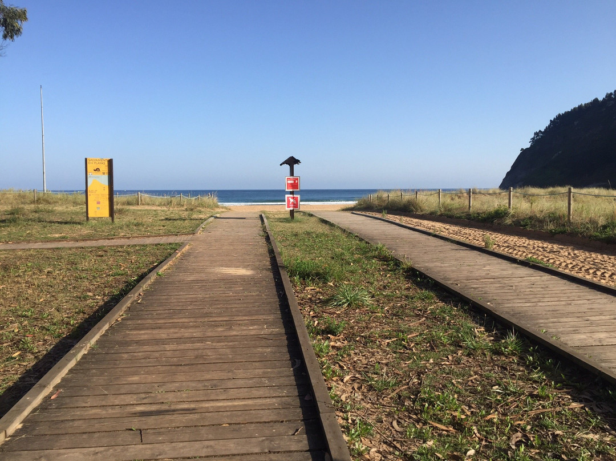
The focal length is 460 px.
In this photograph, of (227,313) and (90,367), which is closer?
(90,367)

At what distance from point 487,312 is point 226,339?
3371mm

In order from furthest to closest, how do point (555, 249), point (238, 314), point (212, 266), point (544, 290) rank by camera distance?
1. point (555, 249)
2. point (212, 266)
3. point (544, 290)
4. point (238, 314)

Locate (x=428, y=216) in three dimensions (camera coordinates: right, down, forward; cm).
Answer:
(597, -69, 2283)

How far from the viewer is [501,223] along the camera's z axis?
16.9m

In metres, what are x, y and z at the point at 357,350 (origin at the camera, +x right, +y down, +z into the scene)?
(0.55, 1.31, 5.02)

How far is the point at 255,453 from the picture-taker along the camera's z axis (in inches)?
117

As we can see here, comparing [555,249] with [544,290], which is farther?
[555,249]

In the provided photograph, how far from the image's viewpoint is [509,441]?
327cm

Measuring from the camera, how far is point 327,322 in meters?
5.92

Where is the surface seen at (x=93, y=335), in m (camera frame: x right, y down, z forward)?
(-2.32, 1.14, 4.98)

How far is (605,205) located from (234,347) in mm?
15720

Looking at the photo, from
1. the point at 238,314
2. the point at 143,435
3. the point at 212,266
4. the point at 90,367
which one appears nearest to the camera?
the point at 143,435

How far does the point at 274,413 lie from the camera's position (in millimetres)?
3453

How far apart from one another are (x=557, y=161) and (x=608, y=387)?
79.2 metres

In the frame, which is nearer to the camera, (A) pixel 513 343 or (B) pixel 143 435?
(B) pixel 143 435

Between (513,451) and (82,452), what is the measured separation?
9.42 feet

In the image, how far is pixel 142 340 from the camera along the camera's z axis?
5.02m

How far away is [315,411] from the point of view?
349cm

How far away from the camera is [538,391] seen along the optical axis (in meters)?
3.98

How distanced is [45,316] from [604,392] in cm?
656

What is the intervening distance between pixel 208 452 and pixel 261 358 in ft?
5.10

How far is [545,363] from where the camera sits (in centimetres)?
450
